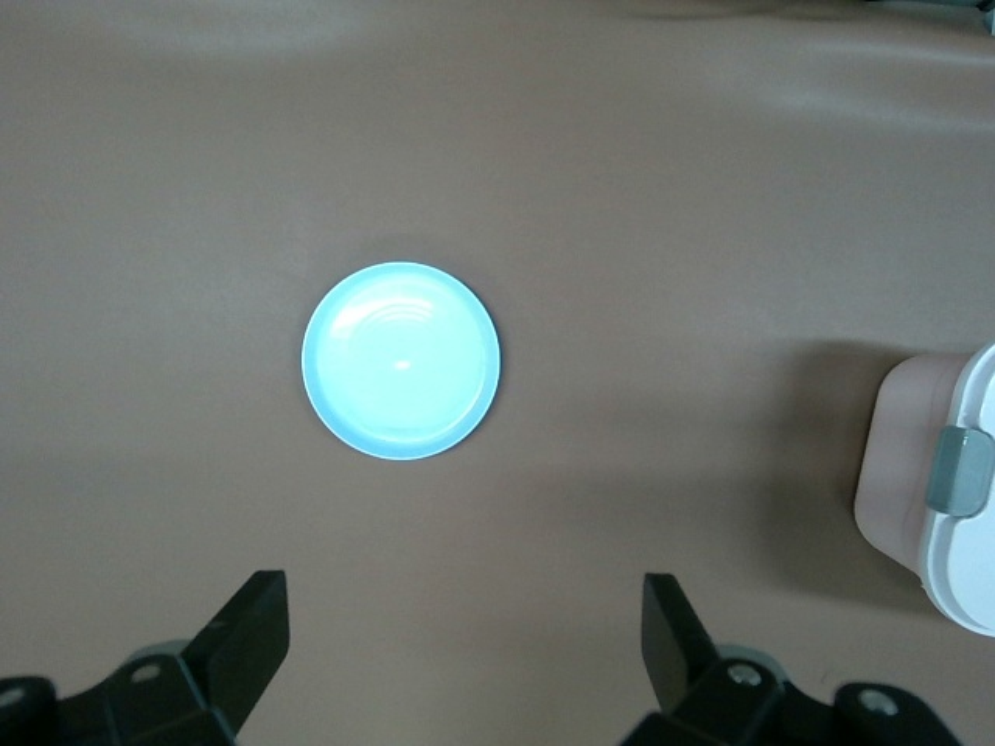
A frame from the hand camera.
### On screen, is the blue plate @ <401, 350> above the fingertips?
yes

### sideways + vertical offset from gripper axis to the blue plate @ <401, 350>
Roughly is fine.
9 centimeters left, then 5 centimeters up

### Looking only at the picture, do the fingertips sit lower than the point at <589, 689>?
no

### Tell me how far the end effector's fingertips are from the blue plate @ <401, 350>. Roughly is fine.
43 centimeters

